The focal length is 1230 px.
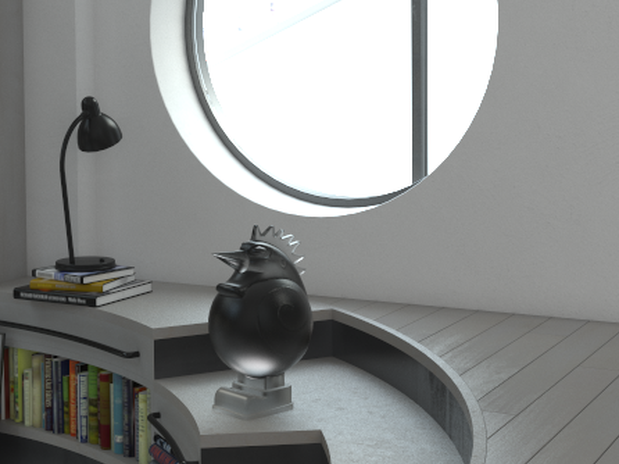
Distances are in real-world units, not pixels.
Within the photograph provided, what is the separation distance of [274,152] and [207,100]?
20120 millimetres

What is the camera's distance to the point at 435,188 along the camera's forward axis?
4458 mm

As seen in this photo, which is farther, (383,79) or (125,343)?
(383,79)

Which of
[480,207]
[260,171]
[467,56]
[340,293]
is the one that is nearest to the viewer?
[480,207]

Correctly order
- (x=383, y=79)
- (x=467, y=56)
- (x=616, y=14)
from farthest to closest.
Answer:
(x=467, y=56)
(x=383, y=79)
(x=616, y=14)

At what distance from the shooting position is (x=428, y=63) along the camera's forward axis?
41.4 meters

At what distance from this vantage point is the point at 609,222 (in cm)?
419

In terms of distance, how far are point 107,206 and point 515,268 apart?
5.77 feet

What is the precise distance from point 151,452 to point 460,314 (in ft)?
3.80

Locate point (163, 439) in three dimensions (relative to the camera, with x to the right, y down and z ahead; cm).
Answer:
(-48, 68, 412)

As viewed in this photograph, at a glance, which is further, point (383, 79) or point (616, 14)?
point (383, 79)

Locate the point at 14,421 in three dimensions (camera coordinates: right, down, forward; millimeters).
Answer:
(-1167, 745, 4911)

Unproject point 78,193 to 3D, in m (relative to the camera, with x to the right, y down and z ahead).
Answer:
(-0.95, -0.16, 5.03)

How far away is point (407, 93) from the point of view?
24.7 m

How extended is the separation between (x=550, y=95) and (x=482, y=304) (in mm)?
783

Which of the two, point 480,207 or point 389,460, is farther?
point 480,207

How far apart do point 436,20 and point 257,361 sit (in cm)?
3856

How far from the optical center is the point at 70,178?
504 cm

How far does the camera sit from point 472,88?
41.2 m

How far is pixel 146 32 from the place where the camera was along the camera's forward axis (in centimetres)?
494

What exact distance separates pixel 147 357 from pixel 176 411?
0.30 metres

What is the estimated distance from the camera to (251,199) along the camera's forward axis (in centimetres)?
482

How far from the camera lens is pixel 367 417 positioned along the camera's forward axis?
3718mm
